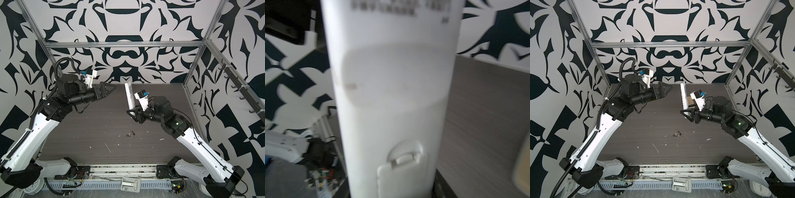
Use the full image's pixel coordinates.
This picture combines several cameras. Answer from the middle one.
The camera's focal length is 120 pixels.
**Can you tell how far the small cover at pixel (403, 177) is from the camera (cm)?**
Maybe 5.7 cm.

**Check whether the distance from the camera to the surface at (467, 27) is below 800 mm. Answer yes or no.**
Yes.

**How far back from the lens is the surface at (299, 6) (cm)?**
It's roughly 14.1 cm from the lens.

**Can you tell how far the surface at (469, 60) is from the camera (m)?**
I'd estimate 0.583 m.

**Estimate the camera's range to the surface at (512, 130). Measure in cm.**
Approximately 36.9 cm.

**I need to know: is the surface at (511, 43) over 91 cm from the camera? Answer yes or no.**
No.

